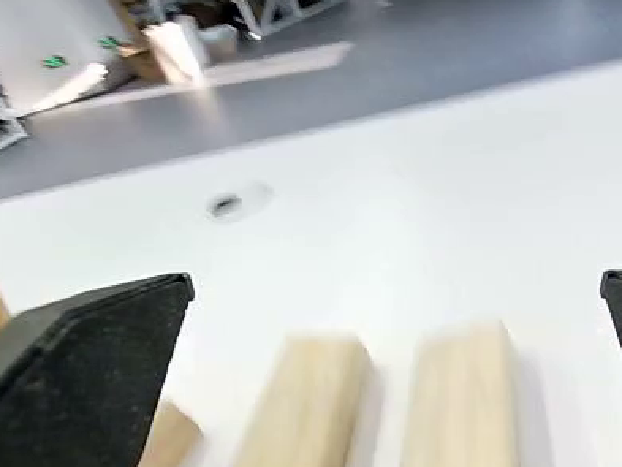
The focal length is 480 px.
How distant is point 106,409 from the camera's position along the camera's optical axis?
0.07 m

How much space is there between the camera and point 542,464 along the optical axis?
149 millimetres

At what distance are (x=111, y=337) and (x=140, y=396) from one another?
0.01 metres

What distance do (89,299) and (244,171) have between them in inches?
16.59

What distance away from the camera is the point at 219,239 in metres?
0.39

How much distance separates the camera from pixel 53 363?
0.07 metres

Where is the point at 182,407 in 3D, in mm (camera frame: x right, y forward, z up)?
(-62, 244, -86)

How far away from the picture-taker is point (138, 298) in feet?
0.29

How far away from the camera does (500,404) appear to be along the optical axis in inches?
6.02

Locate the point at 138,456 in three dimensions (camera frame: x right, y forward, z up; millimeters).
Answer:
(-27, 80, -36)

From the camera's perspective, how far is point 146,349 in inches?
3.38

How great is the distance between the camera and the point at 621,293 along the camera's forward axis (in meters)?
0.08

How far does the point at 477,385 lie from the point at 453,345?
0.073 feet

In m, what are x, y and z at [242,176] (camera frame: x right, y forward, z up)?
(-0.063, 0.482, 0.054)

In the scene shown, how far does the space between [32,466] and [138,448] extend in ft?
0.07

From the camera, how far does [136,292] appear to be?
87 mm
